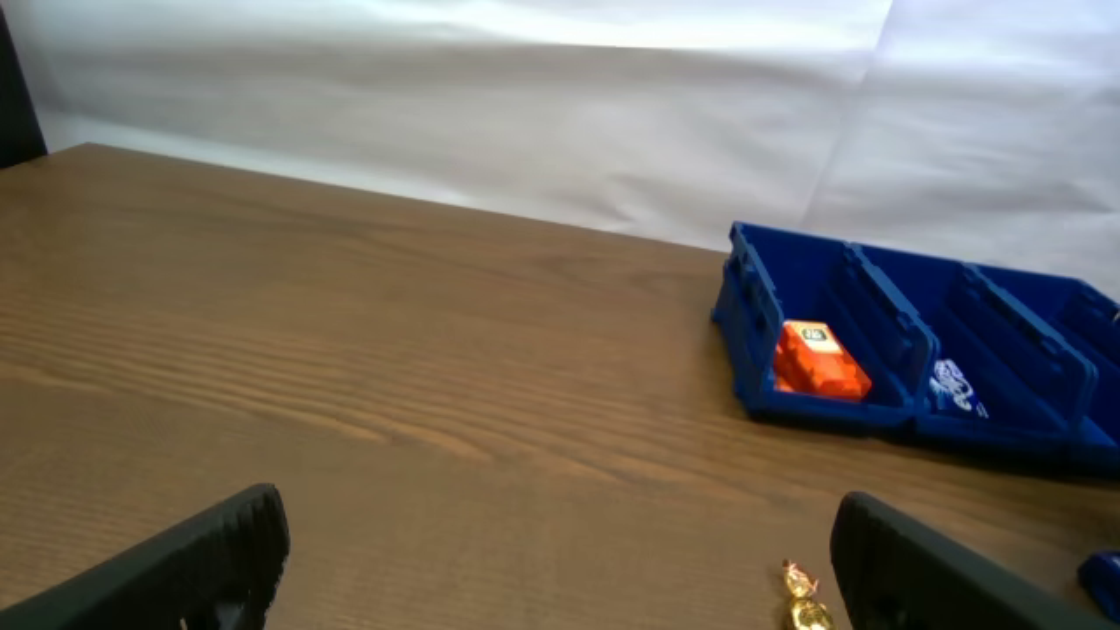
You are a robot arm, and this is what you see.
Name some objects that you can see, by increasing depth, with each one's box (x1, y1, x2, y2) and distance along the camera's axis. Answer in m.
- dark blue object: [712, 222, 1120, 474]; 0.375 m
- blue plastic bin: [863, 247, 1097, 464]; 0.376 m
- orange snack package: [774, 320, 872, 401]; 0.377 m
- blue and white packet: [929, 359, 989, 418]; 0.394 m
- blue plastic bin: [982, 266, 1120, 474]; 0.447 m
- blue plastic bin: [712, 222, 936, 432]; 0.488 m

